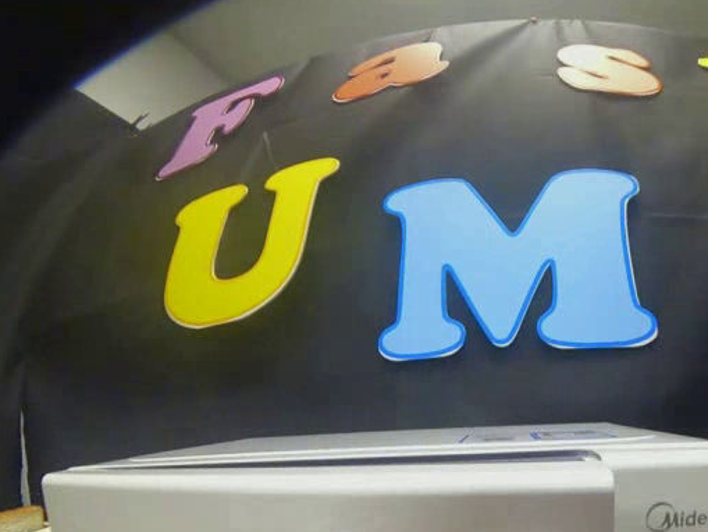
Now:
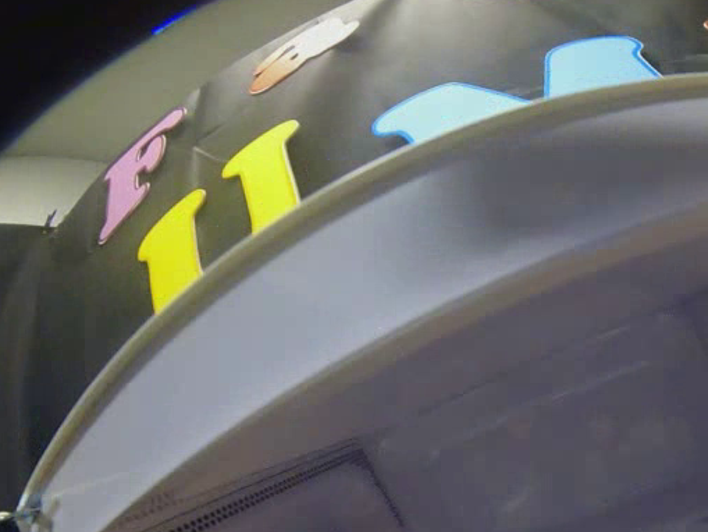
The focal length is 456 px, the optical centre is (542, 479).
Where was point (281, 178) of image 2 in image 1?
[300, 220]
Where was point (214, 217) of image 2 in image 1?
[241, 223]
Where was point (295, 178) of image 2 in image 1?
[309, 227]
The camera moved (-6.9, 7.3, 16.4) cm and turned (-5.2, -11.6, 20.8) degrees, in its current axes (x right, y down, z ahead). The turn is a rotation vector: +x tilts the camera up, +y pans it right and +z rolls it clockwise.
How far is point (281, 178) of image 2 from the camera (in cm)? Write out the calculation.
Same point in image 1: (300, 220)
Lens distortion: too large to triangulate
Depth by eye ~ 34.6 cm
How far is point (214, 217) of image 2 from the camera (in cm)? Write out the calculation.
Same point in image 1: (241, 223)
Lens distortion: too large to triangulate
Depth by eye ~ 36.4 cm
